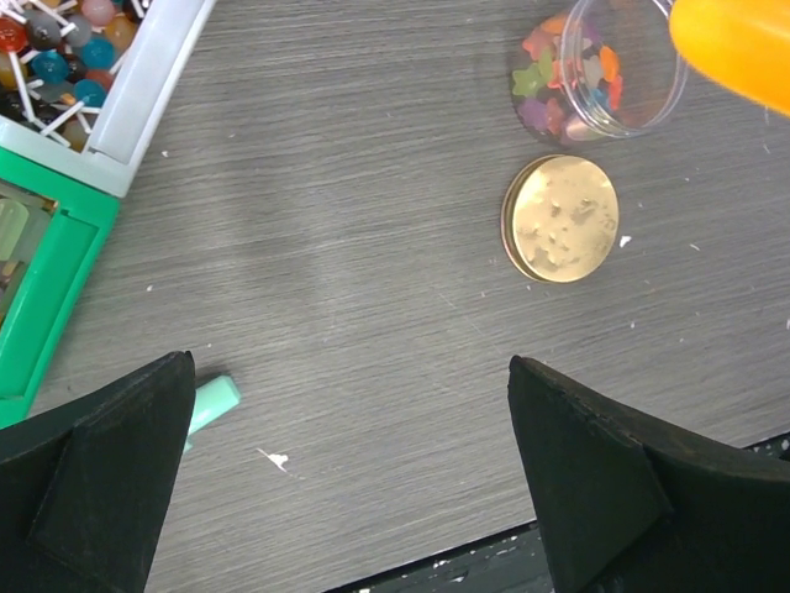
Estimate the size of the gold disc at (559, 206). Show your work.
Physical size ≈ 8.1 cm
Endpoints: (559, 156), (559, 282)
Size in the image = 282 - 156 = 126 px
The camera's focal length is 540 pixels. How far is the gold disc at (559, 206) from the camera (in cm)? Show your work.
Depth = focal length * physical size / size in the image = 540 * 8.1 / 126 = 34.7 cm
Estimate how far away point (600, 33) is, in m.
0.299
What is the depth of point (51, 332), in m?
0.249
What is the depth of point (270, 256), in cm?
30.8
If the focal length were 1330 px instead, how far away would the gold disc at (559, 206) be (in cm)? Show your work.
Depth = focal length * physical size / size in the image = 1330 * 8.1 / 126 = 85.5 cm
